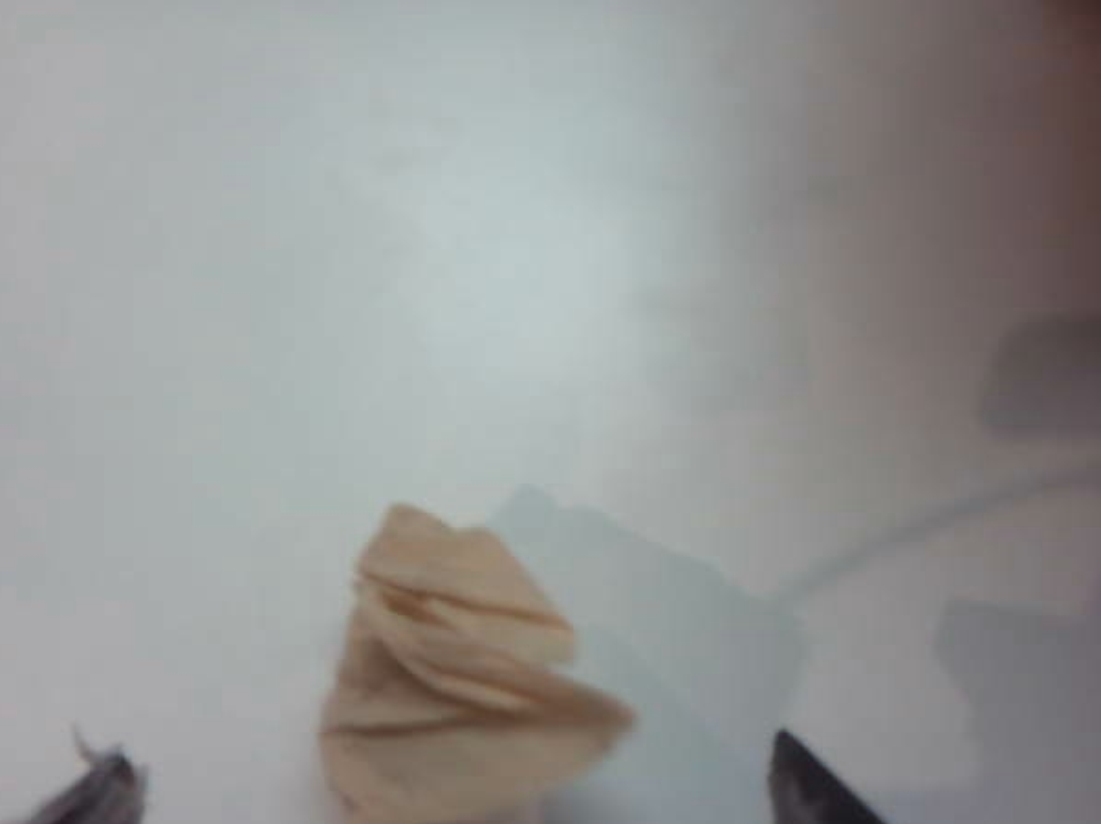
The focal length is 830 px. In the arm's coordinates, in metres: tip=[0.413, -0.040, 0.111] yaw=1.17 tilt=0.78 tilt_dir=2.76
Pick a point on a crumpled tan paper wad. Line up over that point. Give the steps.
Crumpled tan paper wad: at (462, 704)
Where the gripper would land: (472, 749)
Error right in the image ≈ -0.002 m
Error up in the image ≈ 0.007 m
Image right, in the arm's axes = (cos(yaw), sin(yaw)) = (cos(1.17), sin(1.17)) = (0.390, 0.921)
Image up, in the arm's axes = (-sin(yaw), cos(yaw)) = (-0.921, 0.390)
Move = error right × image right + error up × image up = -0.002 × (0.390, 0.921) + 0.007 × (-0.921, 0.390) = (-0.007, 0.001) m
New position = tip + move = (0.413, -0.040) + (-0.007, 0.001) = (0.406, -0.039) m
Distance to move = √((-0.007)² + 0.001²) = 0.007 m
Lined up to begin with (within 0.02 m)? 0.007 < 0.02, so yes
